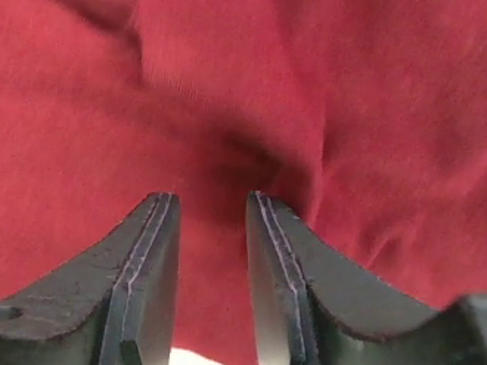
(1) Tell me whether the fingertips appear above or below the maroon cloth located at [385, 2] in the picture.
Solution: below
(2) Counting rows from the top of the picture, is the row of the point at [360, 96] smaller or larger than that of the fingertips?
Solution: smaller
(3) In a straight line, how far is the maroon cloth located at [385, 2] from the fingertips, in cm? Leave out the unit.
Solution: 7.0
